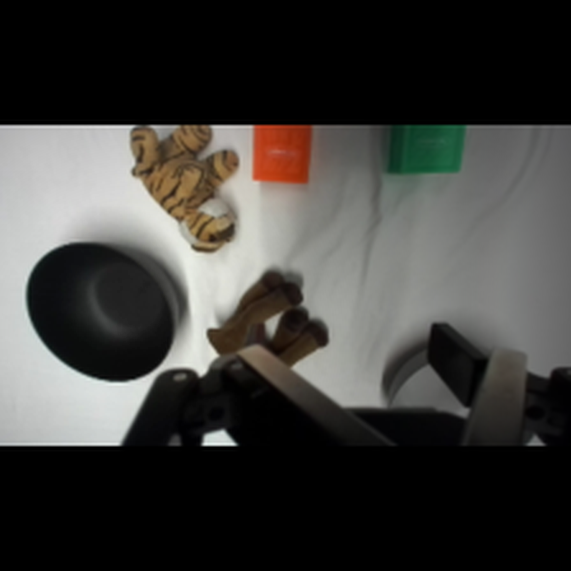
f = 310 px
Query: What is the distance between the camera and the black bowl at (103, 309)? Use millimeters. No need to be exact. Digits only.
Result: 421
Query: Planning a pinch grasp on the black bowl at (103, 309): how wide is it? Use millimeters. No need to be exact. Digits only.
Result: 184
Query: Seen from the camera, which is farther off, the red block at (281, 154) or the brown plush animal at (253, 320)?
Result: brown plush animal
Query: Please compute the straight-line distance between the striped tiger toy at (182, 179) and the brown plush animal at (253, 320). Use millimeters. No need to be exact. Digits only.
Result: 173
